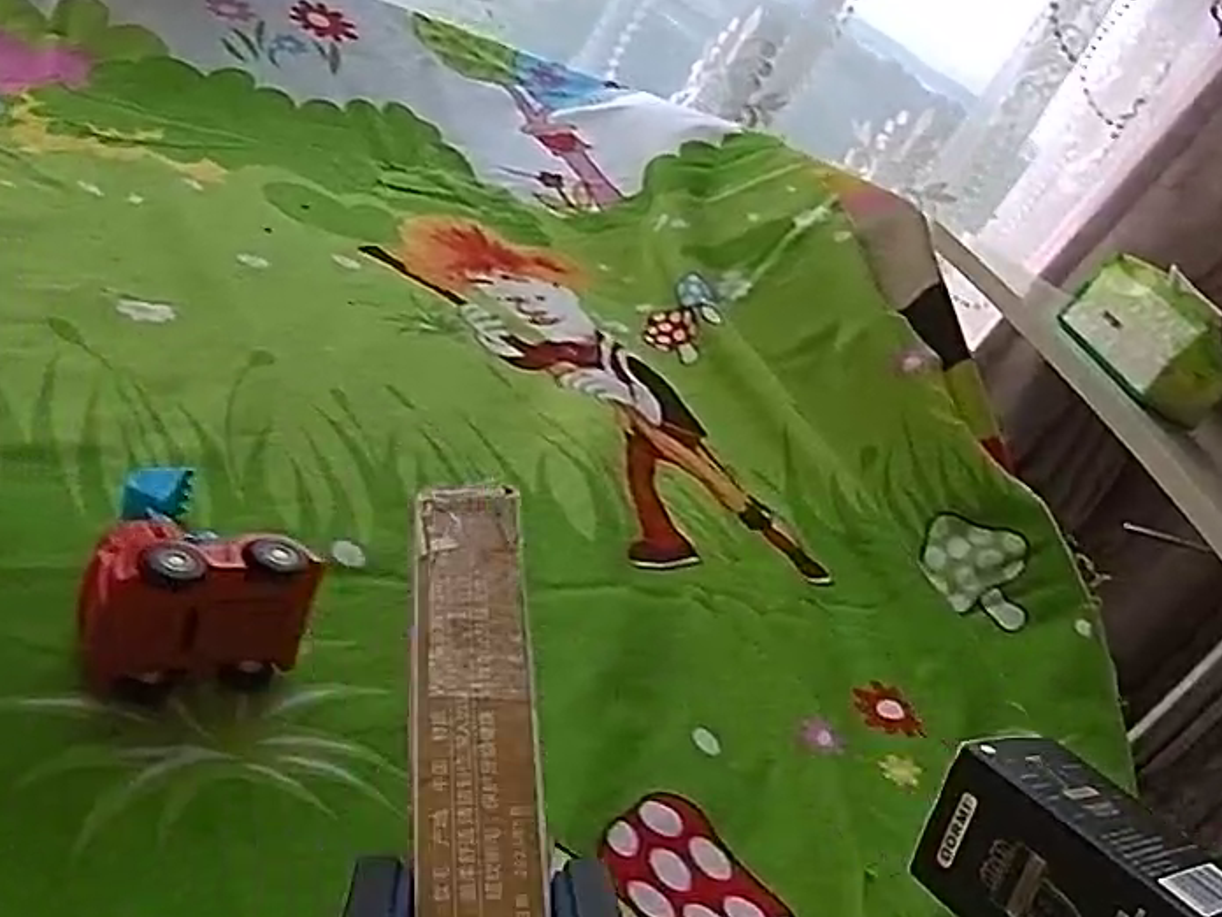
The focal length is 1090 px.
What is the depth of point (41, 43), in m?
0.481
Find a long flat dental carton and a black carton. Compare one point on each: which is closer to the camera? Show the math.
Long flat dental carton: at (473, 722), depth ≈ 11.7 cm
Black carton: at (1091, 884), depth ≈ 19.5 cm
Comparison: 11.7 < 19.5
Closer: long flat dental carton
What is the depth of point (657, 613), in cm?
36.0
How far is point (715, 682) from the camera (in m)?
0.348
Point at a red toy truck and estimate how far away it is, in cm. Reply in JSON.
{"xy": [192, 599], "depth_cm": 23.5}
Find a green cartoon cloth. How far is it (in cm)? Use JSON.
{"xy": [178, 898], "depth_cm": 21.1}
